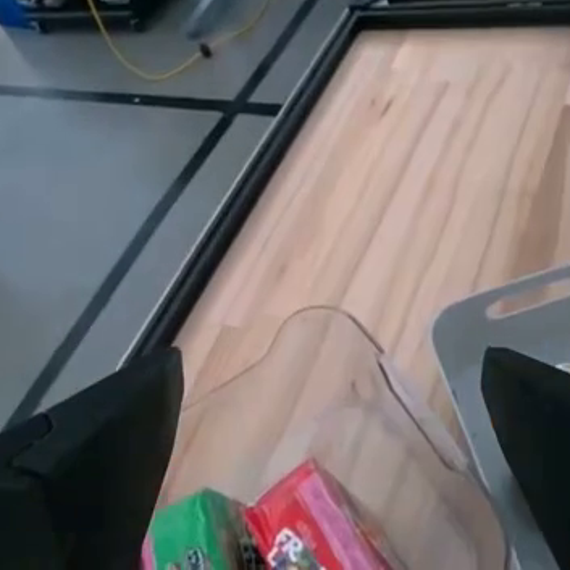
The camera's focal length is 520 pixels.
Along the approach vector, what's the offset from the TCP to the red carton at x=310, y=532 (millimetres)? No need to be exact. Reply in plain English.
It's 74 mm.

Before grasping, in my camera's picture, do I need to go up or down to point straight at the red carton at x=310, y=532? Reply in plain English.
That's a move down.

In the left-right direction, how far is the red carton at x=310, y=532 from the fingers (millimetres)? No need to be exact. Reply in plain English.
1 mm left, roughly.

